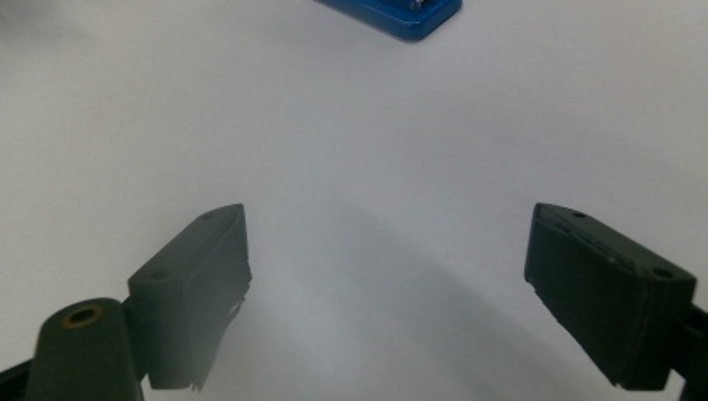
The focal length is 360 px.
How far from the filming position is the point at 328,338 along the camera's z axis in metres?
0.138

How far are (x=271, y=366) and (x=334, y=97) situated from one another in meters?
0.135

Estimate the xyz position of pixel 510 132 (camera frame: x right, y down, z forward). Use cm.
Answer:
(7.4, -3.2, 17.1)

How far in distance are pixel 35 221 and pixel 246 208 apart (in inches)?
4.50

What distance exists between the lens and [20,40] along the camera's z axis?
0.269 metres

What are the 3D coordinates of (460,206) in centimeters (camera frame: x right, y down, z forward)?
(4.6, 0.3, 15.7)

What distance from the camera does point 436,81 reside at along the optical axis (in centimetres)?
19.2

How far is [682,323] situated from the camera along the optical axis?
0.207 feet

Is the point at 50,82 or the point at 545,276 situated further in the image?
the point at 50,82

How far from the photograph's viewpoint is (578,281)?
77 millimetres

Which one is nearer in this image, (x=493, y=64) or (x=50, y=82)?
(x=493, y=64)

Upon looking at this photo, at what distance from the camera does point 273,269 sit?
0.155 meters

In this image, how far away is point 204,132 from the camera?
198 mm

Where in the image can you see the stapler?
[401,15]

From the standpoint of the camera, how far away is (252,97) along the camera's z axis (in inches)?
8.11

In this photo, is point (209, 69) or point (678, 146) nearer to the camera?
point (678, 146)

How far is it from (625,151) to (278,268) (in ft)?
0.523
